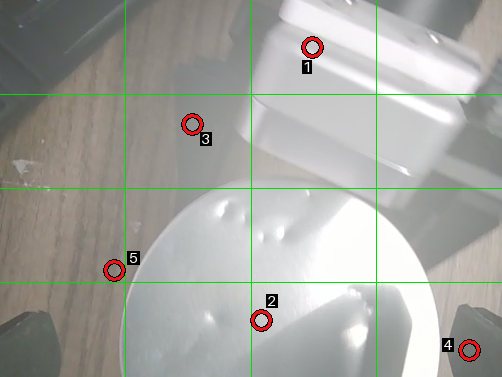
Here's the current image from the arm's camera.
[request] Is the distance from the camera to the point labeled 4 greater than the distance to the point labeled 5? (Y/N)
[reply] N
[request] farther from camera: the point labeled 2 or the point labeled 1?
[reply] The point labeled 2
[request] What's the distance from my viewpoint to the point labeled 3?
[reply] 0.145 metres
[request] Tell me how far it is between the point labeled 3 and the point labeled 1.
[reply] 0.073 metres
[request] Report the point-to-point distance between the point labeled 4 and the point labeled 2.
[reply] 0.046 metres
